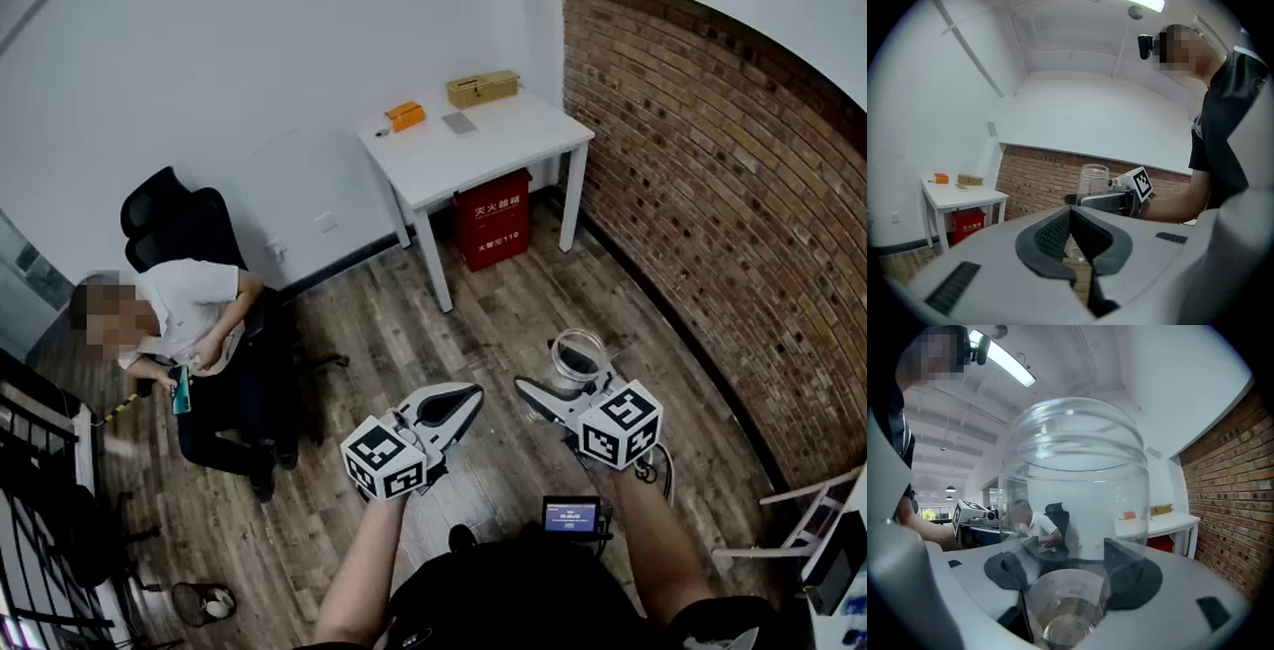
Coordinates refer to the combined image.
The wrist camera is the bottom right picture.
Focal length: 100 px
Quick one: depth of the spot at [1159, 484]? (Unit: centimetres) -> 100.9 centimetres
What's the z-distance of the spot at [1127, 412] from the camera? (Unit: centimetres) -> 113.8 centimetres
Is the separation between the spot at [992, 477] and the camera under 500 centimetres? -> yes
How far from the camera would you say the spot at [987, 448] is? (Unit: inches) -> 121.1 inches
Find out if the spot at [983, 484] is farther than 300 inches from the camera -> no
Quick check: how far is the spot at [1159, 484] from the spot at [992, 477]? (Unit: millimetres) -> 4110 millimetres
